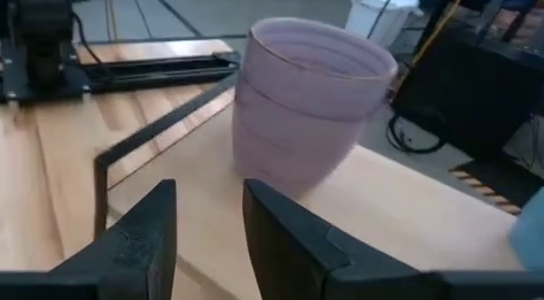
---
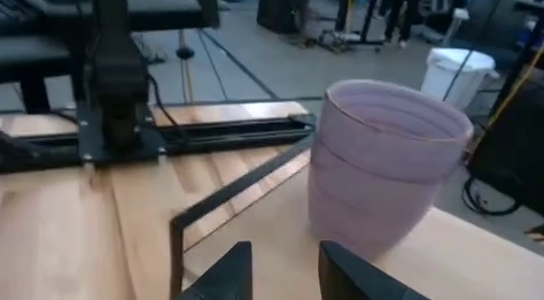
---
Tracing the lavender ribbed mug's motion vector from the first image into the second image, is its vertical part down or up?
Down.
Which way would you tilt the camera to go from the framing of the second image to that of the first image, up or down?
Down.
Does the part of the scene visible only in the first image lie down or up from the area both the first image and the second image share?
Down.
